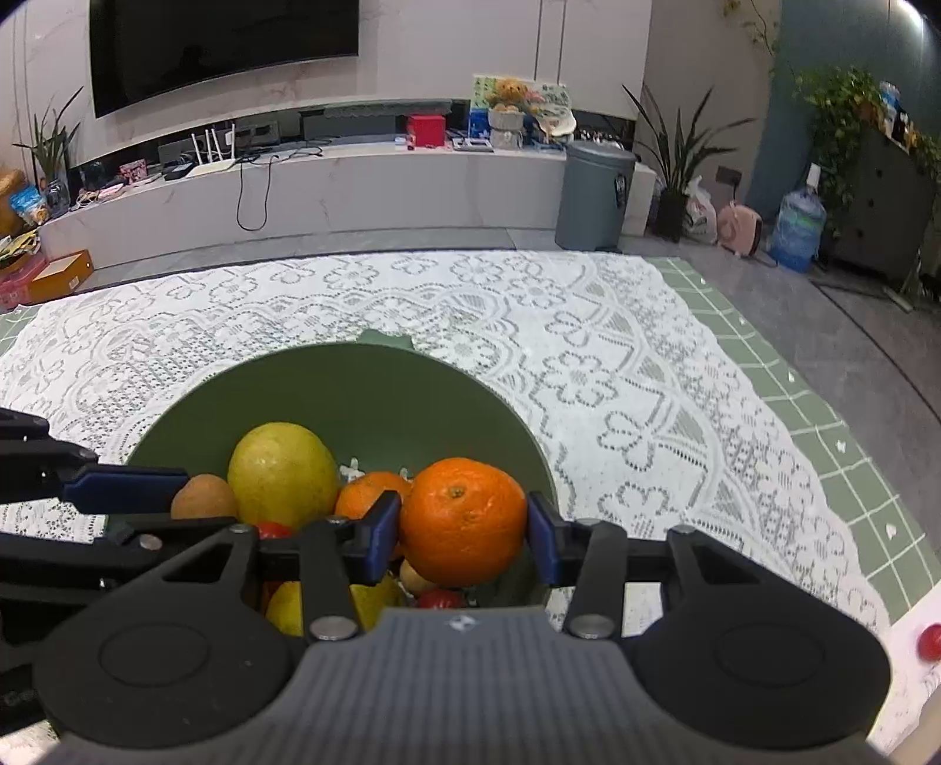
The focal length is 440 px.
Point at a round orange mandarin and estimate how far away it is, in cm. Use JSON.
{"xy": [463, 521], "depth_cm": 12.0}
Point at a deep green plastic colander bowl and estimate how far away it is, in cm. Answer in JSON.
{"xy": [329, 377], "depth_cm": 23.3}
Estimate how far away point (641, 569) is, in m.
0.086
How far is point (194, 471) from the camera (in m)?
0.198
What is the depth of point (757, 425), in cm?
31.1
